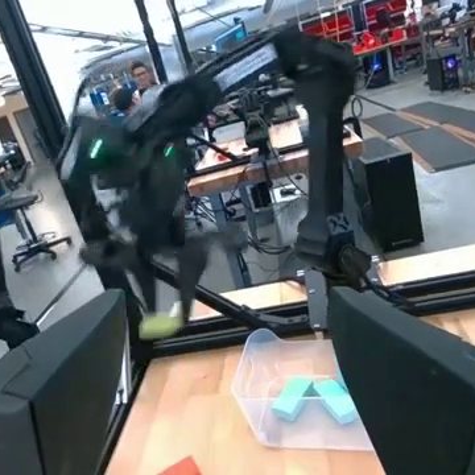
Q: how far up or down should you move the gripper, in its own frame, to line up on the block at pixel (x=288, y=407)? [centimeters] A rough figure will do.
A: down: 29 centimeters
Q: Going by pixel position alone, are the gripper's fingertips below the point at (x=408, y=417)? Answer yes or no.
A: no
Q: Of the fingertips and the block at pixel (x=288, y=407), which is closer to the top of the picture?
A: the fingertips
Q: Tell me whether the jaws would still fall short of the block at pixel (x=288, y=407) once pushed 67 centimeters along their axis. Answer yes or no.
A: no
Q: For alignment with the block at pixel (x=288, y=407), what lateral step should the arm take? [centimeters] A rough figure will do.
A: right: 9 centimeters
